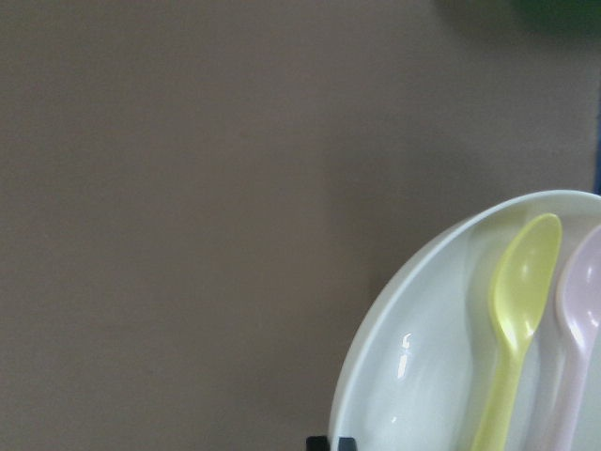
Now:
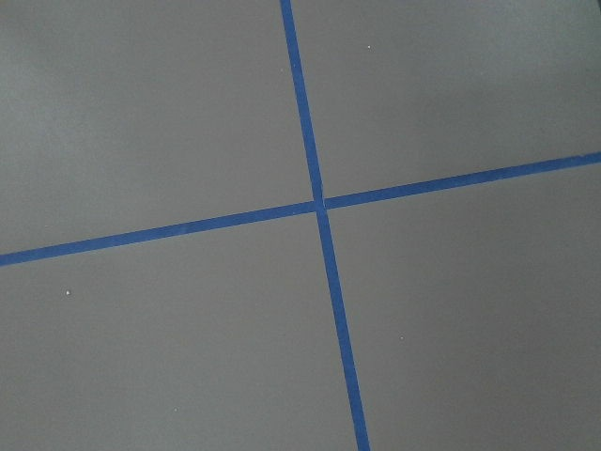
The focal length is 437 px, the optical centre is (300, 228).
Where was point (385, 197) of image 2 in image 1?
out of view
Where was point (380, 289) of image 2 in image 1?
out of view
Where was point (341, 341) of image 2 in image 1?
out of view
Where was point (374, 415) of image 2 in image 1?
out of view
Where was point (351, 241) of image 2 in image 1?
out of view
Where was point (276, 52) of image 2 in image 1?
out of view
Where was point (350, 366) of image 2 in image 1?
out of view
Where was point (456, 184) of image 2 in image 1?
out of view
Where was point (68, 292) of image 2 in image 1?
out of view
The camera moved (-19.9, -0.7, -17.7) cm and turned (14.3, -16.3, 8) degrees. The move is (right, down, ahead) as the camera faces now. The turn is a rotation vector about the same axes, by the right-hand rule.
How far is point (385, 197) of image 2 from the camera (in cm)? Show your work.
Same point in image 1: out of view, so can't triangulate
Depth ≈ 38.7 cm
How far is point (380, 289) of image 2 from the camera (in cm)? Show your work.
Same point in image 1: out of view, so can't triangulate
Depth ≈ 37.7 cm
